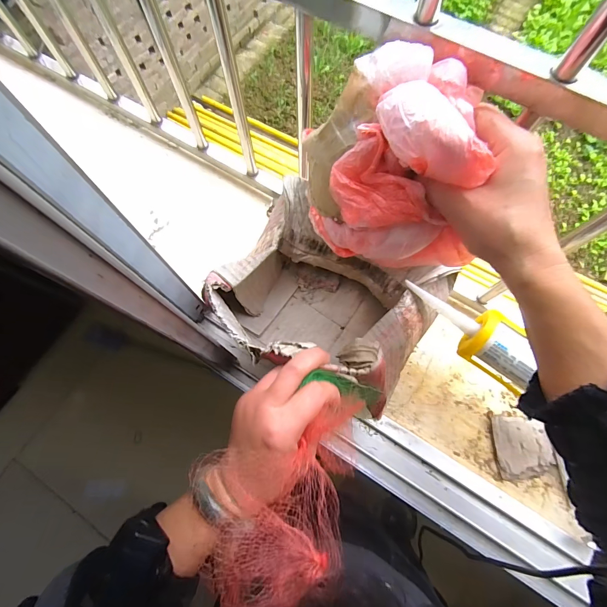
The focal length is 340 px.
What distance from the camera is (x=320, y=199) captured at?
0.942ft

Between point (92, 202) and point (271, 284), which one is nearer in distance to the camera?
point (92, 202)

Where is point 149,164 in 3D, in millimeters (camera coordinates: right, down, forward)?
(-260, -235, 575)

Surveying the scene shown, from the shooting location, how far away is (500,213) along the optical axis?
225mm

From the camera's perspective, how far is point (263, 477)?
0.262m

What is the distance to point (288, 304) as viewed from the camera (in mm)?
478

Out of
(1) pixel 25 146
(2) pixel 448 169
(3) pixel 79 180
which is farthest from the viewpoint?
(2) pixel 448 169

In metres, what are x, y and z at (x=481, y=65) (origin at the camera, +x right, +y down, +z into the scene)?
(0.132, -0.176, 0.251)

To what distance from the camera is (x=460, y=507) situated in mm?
377

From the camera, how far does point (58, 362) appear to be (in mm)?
1595

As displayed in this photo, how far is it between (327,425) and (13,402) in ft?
5.883

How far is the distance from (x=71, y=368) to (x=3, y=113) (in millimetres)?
1891

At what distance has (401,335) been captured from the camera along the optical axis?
0.383 m

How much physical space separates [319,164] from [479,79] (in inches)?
5.28

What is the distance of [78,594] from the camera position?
10.20 inches

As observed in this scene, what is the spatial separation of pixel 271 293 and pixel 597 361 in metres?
0.350

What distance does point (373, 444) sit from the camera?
40.2 cm

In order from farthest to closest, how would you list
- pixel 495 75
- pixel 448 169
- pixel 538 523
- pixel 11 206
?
pixel 538 523 → pixel 495 75 → pixel 448 169 → pixel 11 206

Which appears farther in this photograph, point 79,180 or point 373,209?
point 373,209

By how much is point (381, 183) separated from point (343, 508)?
0.499 metres

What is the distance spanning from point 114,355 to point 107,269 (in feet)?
6.513

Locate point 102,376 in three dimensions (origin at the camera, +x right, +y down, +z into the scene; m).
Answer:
(-1.118, 0.403, 1.883)

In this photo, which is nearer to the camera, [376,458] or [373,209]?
[373,209]
